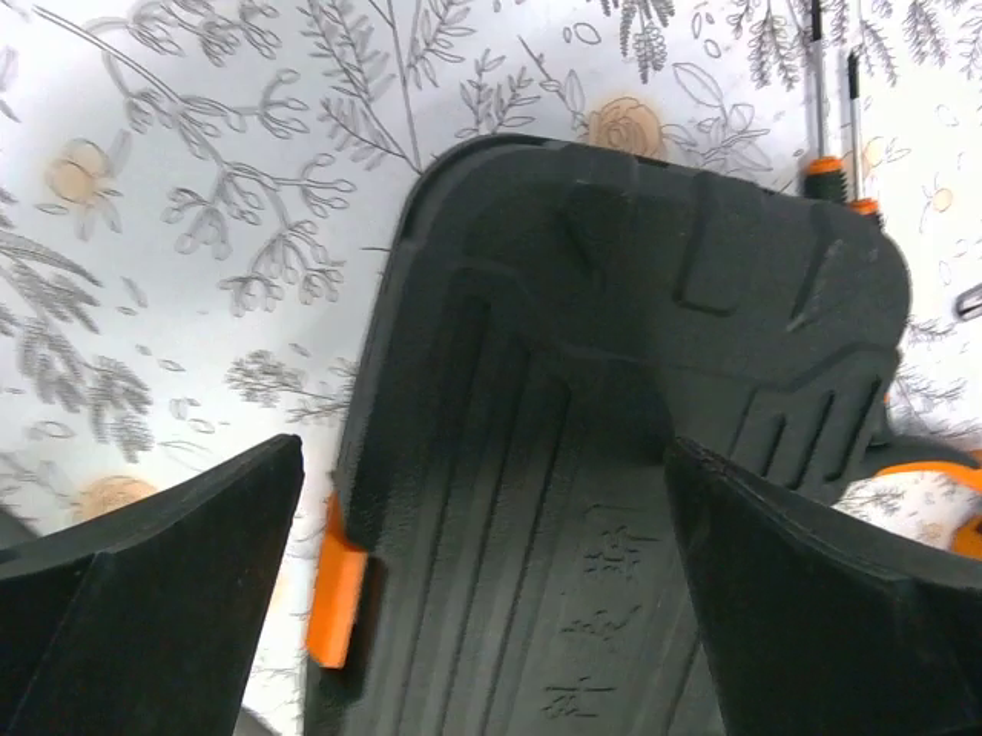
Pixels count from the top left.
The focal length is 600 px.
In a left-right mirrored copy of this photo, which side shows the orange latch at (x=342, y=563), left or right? Right
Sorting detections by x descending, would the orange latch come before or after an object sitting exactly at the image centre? After
